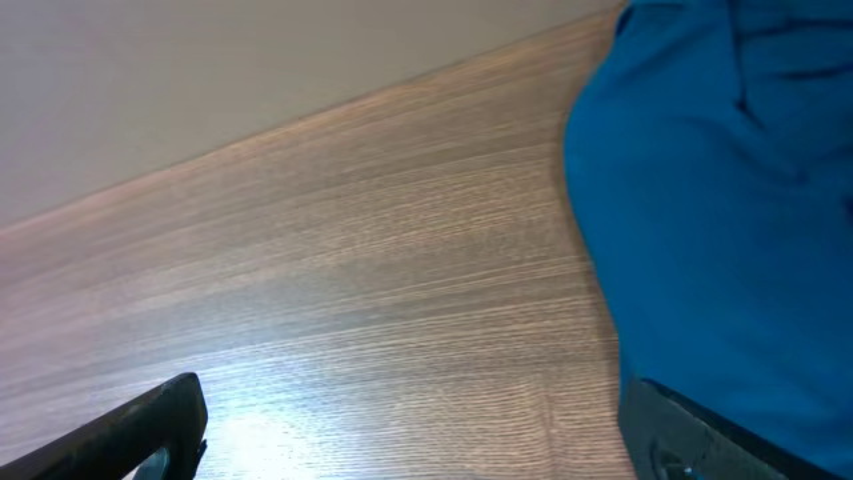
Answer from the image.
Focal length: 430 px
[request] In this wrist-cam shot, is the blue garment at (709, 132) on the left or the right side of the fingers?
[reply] Hmm, right.
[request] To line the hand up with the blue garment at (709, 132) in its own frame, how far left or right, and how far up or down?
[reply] Move the gripper 17.3 centimetres to the right and 2.2 centimetres up.
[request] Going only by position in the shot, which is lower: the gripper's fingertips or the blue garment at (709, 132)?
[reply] In the shot, the gripper's fingertips appear lower than the blue garment at (709, 132).
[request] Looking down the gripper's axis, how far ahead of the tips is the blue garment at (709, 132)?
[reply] 19.3 centimetres more.
